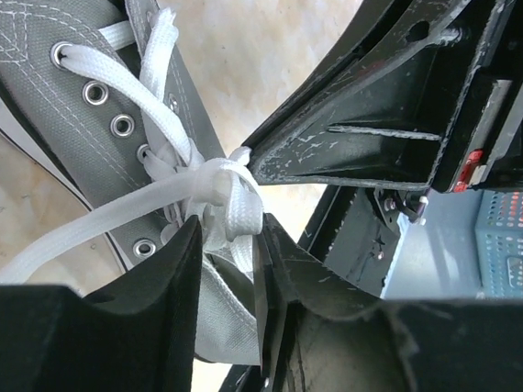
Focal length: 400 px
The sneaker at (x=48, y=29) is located 0.091 meters from the end effector's fingertips.
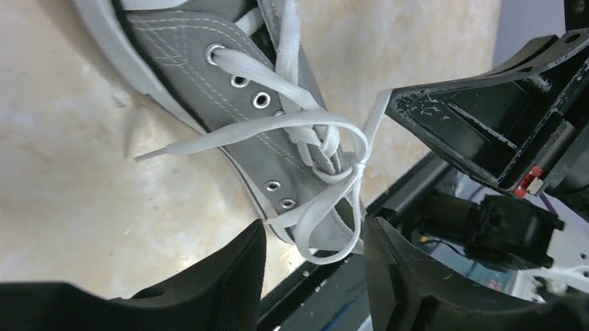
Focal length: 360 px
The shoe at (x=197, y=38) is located 0.089 meters from the end effector's fingertips.
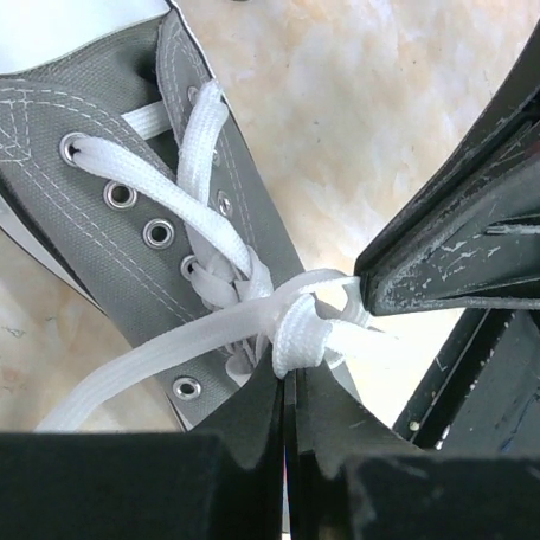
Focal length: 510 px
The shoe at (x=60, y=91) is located 0.093 meters from the end effector's fingertips.
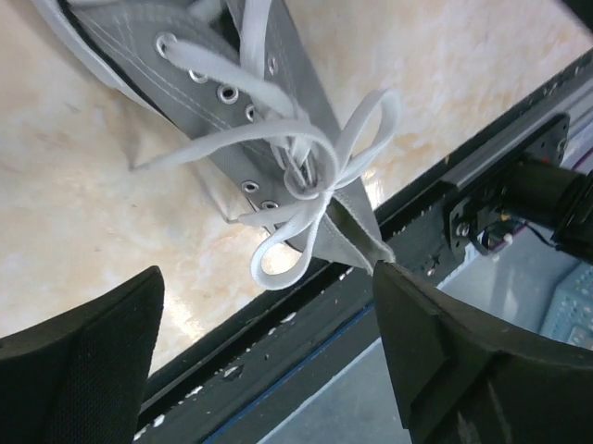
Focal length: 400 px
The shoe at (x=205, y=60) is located 0.082 meters from the end effector's fingertips.
